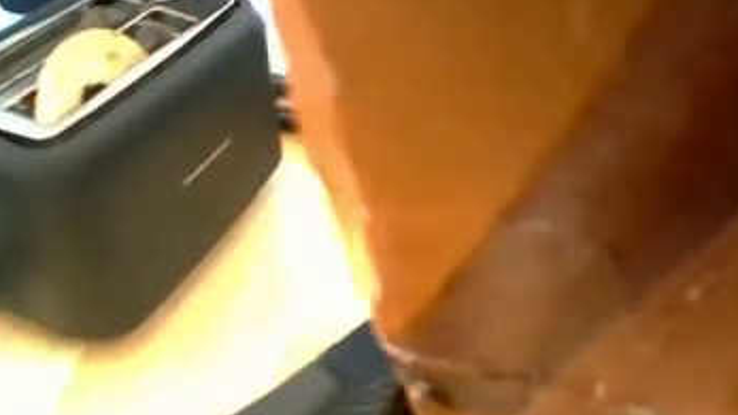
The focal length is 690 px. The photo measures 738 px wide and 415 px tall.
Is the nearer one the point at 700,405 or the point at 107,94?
the point at 700,405

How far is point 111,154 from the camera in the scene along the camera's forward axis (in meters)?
0.442

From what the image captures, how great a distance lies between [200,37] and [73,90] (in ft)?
0.319

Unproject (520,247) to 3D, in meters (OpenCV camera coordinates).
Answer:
(0.012, 0.003, 0.052)

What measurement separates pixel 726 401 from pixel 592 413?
12 millimetres

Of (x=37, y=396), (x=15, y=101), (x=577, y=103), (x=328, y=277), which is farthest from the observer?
(x=328, y=277)

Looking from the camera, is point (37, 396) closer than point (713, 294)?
No

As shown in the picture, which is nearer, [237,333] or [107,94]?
[107,94]

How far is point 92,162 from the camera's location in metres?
0.433

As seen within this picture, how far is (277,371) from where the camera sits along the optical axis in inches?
20.55

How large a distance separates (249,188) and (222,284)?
84 millimetres

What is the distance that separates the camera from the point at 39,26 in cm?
50.2

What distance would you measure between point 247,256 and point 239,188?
2.23 inches

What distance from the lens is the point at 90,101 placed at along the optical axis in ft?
1.474

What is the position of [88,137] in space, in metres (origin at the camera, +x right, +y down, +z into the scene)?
(-0.160, -0.041, 0.433)

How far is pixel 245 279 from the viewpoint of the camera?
580 millimetres

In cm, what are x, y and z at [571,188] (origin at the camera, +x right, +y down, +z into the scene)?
(1.5, -0.1, 4.8)

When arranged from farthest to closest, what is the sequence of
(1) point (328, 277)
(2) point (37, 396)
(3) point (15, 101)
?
(1) point (328, 277) > (2) point (37, 396) > (3) point (15, 101)

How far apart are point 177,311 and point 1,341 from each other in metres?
0.114

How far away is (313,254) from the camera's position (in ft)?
1.967

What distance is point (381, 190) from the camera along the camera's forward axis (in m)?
0.053

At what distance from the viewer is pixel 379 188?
0.053 meters
